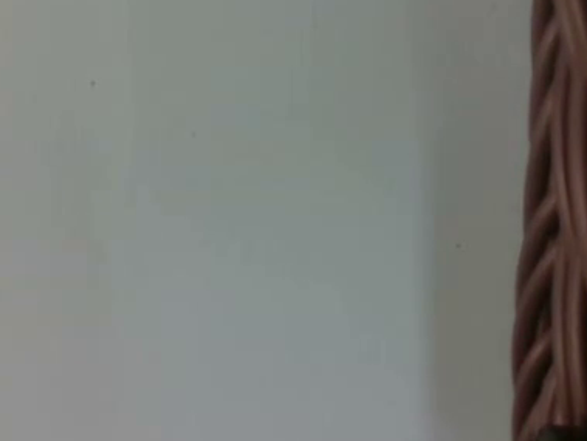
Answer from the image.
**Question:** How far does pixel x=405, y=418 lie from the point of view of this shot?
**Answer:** It's roughly 292 millimetres from the lens.

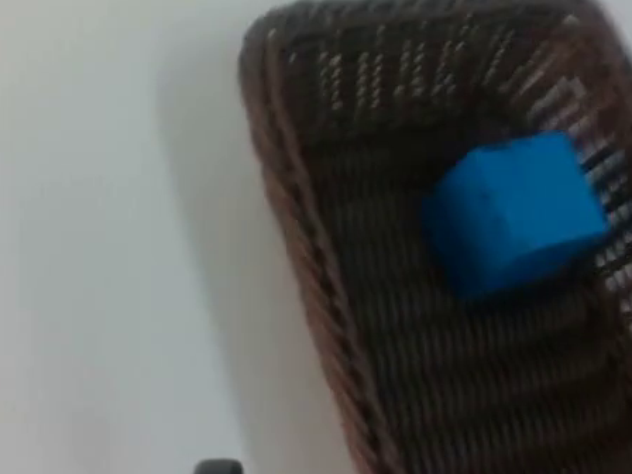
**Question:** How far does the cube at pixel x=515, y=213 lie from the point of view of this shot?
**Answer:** It's roughly 360 millimetres from the lens.

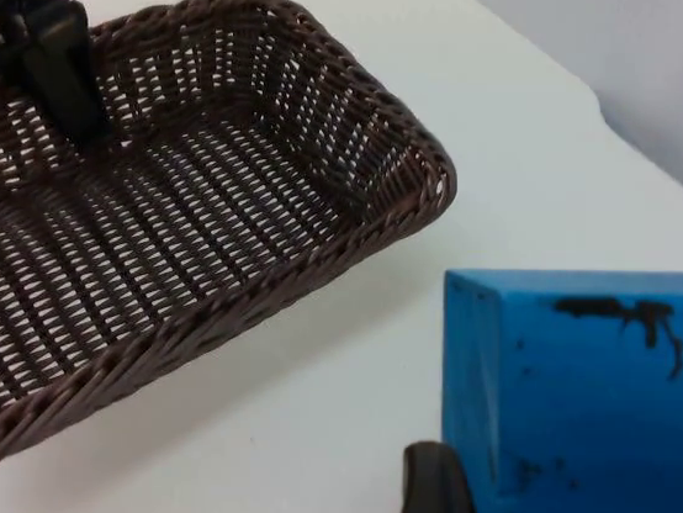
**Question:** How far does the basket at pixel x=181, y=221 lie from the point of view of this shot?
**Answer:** It's roughly 560 millimetres from the lens.

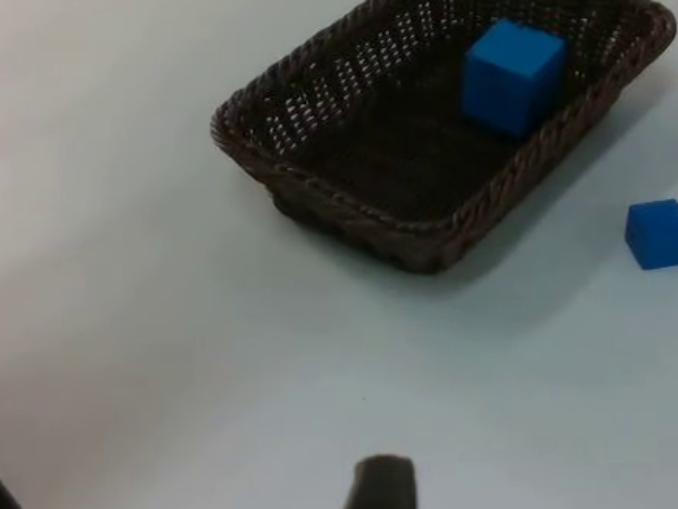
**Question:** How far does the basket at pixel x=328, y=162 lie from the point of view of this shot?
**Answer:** It's roughly 656 millimetres from the lens.

